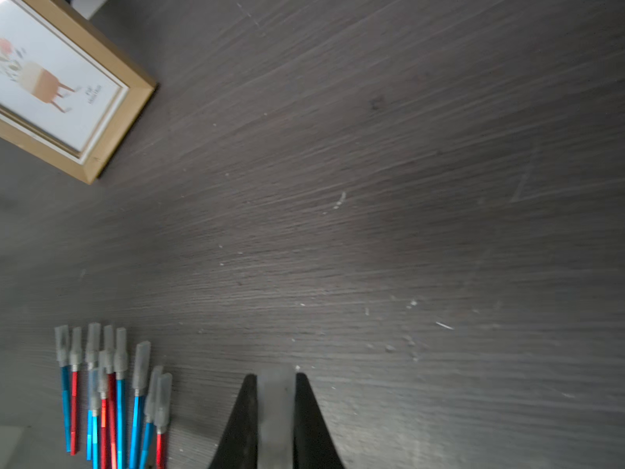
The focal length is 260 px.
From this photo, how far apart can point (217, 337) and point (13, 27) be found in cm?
29.7

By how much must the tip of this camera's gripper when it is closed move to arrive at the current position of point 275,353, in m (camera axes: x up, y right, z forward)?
(-0.032, -0.017, 0.100)

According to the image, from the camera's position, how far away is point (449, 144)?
0.512 ft

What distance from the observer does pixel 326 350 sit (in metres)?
0.178

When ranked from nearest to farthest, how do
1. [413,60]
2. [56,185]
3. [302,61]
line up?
1. [413,60]
2. [302,61]
3. [56,185]

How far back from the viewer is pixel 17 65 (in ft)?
0.671

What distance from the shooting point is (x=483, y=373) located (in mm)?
145

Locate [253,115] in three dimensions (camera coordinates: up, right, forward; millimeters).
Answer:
(90, -50, 211)

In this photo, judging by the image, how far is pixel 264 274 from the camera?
0.200 metres

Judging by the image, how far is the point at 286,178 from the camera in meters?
0.196

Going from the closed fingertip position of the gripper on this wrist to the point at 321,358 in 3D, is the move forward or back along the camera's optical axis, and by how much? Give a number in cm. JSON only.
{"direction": "forward", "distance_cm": 8.5}

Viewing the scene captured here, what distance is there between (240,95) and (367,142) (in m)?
0.118

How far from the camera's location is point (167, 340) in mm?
244

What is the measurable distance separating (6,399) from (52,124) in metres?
0.485

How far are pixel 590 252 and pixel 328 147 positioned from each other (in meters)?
0.138

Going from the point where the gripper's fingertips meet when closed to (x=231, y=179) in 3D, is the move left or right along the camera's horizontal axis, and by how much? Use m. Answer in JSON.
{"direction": "left", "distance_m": 0.059}

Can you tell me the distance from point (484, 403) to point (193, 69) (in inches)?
12.59

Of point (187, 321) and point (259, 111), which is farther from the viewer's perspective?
point (187, 321)

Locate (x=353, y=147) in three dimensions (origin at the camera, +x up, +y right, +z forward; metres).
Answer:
(0.053, 0.025, 0.177)

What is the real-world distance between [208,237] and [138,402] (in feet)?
0.566

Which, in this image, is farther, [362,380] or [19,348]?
[19,348]

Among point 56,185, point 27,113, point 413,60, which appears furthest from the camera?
point 56,185

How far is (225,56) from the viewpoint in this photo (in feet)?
0.741

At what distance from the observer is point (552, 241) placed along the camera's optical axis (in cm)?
13.8

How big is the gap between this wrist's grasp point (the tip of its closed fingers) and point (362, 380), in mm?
91

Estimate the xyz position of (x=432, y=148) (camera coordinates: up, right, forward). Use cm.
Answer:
(4.5, 6.7, 15.9)
